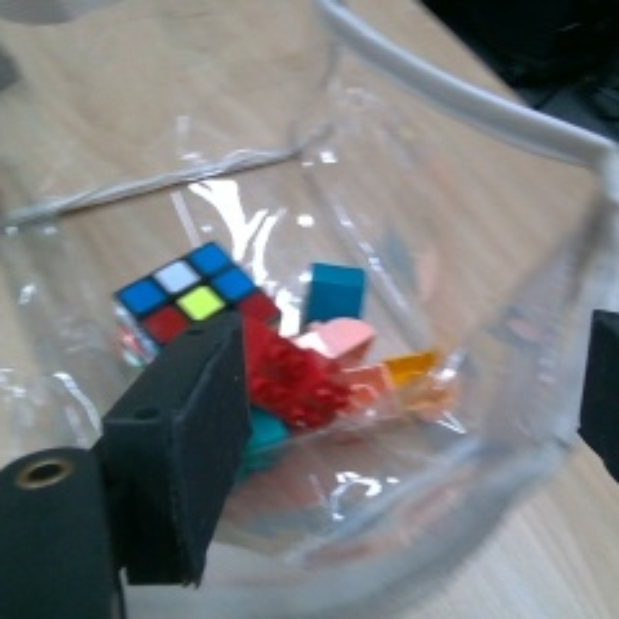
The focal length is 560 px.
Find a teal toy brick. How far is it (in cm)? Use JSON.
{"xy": [336, 290], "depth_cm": 31.1}
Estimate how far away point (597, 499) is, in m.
0.317
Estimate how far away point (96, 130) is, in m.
0.376
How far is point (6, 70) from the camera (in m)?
0.370
